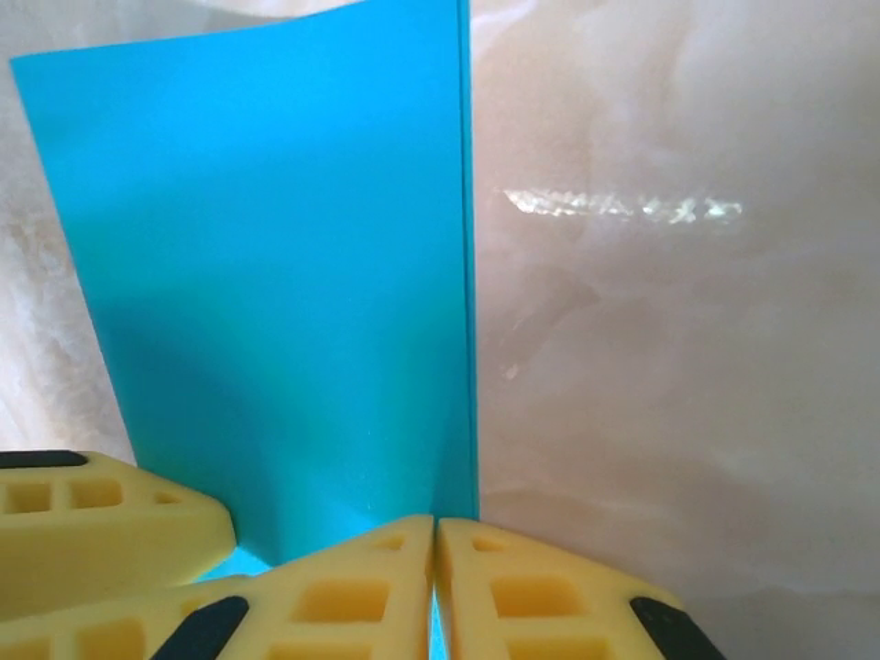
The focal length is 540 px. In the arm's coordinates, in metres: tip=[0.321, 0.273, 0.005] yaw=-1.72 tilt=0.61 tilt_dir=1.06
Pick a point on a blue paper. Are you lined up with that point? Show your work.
Blue paper: pixel (261, 186)
Going straight down, the gripper lands at: (444, 540)
Offset right in the picture ≈ -0.034 m
Offset up in the picture ≈ 0.060 m
Picture right, in the arm's axes = (cos(yaw), sin(yaw)) = (cos(-1.72), sin(-1.72)) = (-0.149, -0.989)
Picture up, in the arm's axes = (-sin(yaw), cos(yaw)) = (0.989, -0.149)
Move = offset right × picture right + offset up × picture up = -0.034 × (-0.149, -0.989) + 0.060 × (0.989, -0.149) = (0.064, 0.025) m
Target = tip + move = (0.321, 0.273) + (0.064, 0.025) = (0.385, 0.298) m
Distance to move = √(0.064² + 0.025²) = 0.069 m
Lined up (within 0.02 m)? 0.069 ≥ 0.02, so no
